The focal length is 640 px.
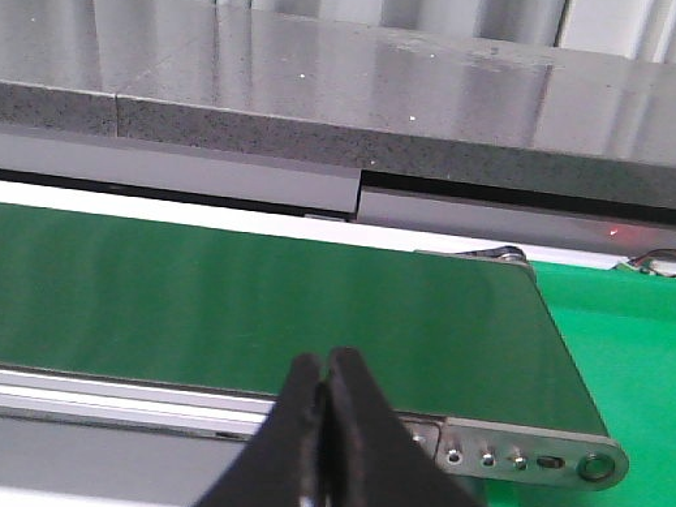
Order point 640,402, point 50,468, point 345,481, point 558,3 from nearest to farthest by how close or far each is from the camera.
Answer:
1. point 345,481
2. point 50,468
3. point 640,402
4. point 558,3

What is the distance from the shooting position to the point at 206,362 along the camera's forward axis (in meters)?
0.294

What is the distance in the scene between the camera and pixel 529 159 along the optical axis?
56.4cm

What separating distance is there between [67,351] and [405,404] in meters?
0.153

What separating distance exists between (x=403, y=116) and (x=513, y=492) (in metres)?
0.385

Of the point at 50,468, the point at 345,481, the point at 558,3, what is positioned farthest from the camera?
the point at 558,3

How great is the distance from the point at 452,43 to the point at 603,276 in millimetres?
616

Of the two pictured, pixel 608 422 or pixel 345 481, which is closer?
pixel 345 481

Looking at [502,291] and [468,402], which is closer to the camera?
[468,402]

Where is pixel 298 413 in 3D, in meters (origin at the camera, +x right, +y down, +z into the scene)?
(-0.005, 0.022, 0.090)

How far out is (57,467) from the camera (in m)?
0.317

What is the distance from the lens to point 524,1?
3.546ft

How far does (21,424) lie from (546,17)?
1040 mm

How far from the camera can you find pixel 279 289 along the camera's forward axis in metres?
0.355

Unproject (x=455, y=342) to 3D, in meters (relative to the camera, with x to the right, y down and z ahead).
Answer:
(0.060, 0.045, 0.334)

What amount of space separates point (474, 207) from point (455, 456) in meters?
0.355

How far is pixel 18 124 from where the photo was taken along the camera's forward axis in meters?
0.562

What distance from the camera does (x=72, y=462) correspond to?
0.320m

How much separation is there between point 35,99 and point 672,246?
1.940ft

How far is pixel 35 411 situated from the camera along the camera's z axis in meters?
0.285

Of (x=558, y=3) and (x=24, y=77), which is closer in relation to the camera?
(x=24, y=77)

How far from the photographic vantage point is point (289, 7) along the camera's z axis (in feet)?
3.563

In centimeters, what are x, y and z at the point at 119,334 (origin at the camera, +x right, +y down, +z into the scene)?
(-10.3, 3.8, 30.3)
